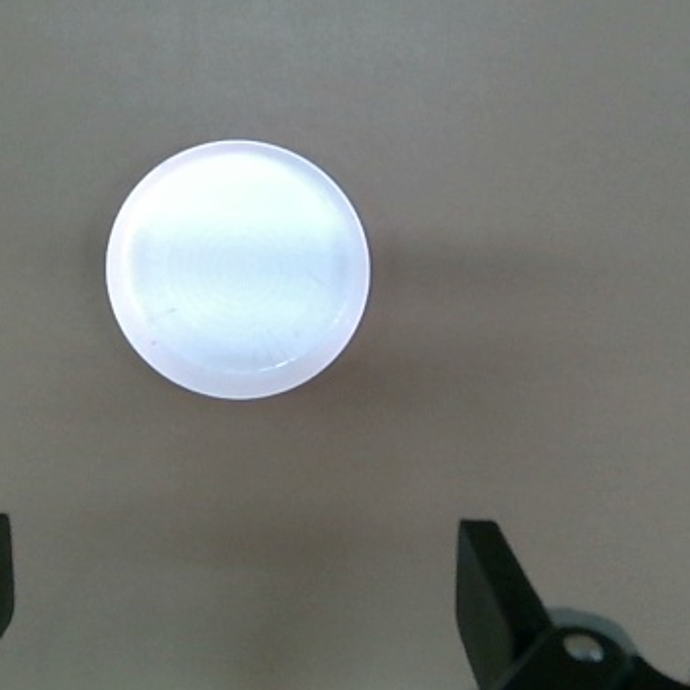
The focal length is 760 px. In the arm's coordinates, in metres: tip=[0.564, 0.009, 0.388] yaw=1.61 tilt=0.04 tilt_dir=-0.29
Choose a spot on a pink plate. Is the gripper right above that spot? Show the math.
Pink plate: at (238, 271)
Going straight down, the gripper lands at: (276, 264)
Gap right in the picture ≈ -0.027 m
Gap up in the picture ≈ -0.004 m
Picture right, in the arm's axes = (cos(yaw), sin(yaw)) = (cos(1.61), sin(1.61)) = (-0.039, 0.999)
Picture up, in the arm's axes = (-sin(yaw), cos(yaw)) = (-0.999, -0.039)
Move = gap right × picture right + gap up × picture up = -0.027 × (-0.039, 0.999) + (-0.004) × (-0.999, -0.039) = (0.005, -0.027) m
Goal = tip + move = (0.564, 0.009) + (0.005, -0.027) = (0.569, -0.018) m
Length of the move = √(0.005² + (-0.027)²) = 0.027 m
Lined up (within 0.02 m)? 0.027 ≥ 0.02, so no
